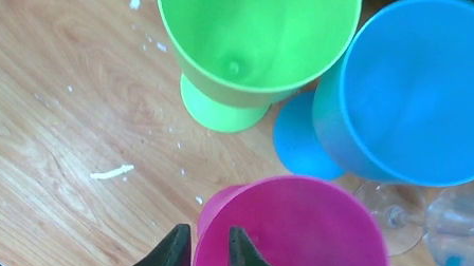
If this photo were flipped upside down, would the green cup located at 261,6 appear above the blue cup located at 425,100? no
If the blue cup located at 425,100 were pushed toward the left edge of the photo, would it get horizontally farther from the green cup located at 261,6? no
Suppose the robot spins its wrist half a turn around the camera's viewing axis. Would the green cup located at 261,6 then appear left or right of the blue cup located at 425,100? right
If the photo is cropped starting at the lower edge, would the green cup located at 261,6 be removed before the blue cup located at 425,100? no
